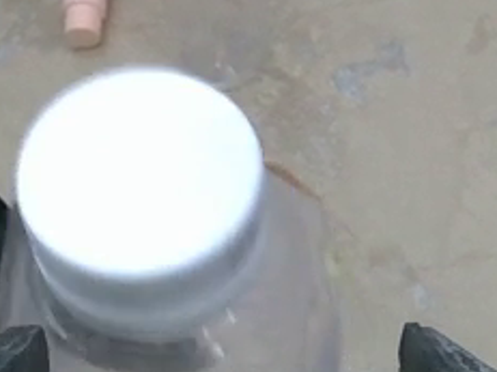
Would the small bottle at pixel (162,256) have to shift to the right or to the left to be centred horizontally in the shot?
right

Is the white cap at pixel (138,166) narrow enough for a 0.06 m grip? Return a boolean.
true

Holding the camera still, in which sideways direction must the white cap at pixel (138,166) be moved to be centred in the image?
right

